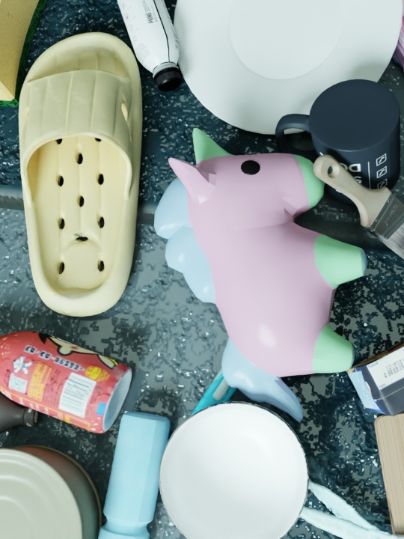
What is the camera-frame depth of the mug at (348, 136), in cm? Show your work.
Edge pixels: (275, 134), (400, 134)
Actual span across the view ≈ 10.5 cm
Apparent span = 400 - 275 = 125 px
Focal length ≈ 690 px
Distance = focal length · actual span / apparent span = 690 · 10.5 / 125 = 58.0 cm
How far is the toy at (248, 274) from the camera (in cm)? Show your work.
Edge pixels: (180, 160), (300, 421)
Actual span across the view ≈ 23.1 cm
Apparent span = √((300 - 180)² + (421 - 160)²) = 287 px
Distance = focal length · actual span / apparent span = 690 · 23.1 / 287 = 55.5 cm
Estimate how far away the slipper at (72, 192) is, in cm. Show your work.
Edge pixels: (79, 33), (79, 317)
Actual span across the view ≈ 24.2 cm
Apparent span = 317 - 33 = 284 px
Distance = focal length · actual span / apparent span = 690 · 24.2 / 284 = 58.8 cm
